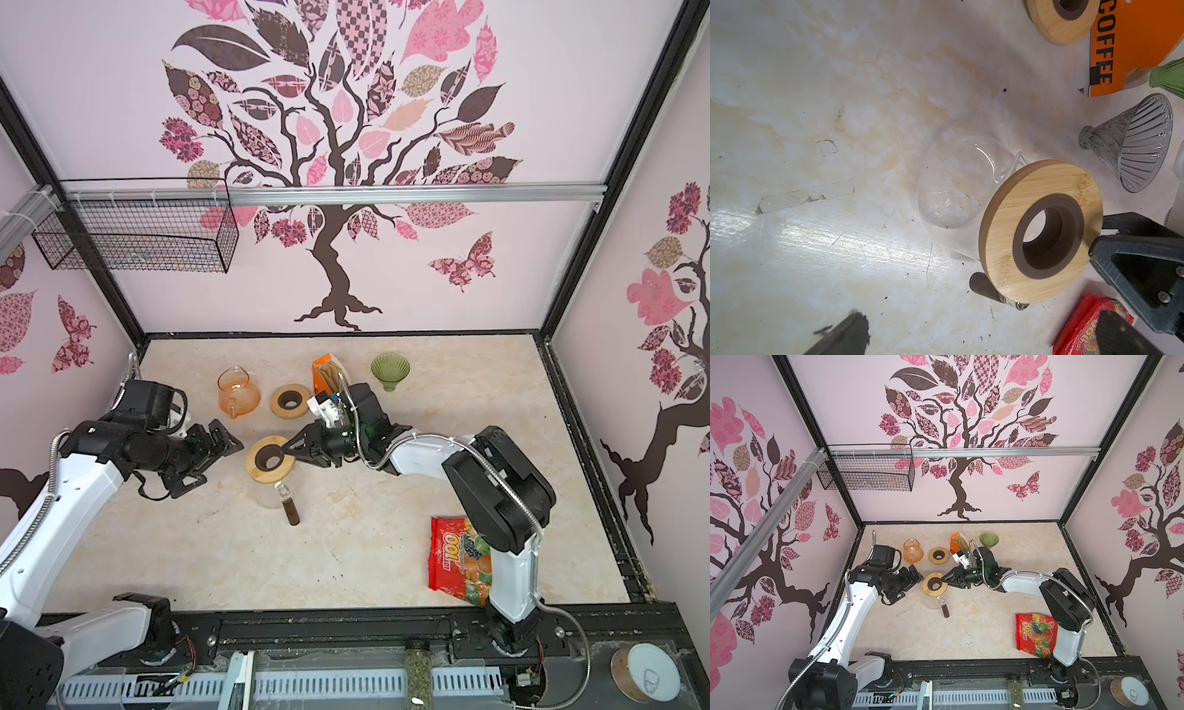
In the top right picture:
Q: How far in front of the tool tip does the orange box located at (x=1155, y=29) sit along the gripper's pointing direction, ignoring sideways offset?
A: 0.228 meters
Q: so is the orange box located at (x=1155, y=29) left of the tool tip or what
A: no
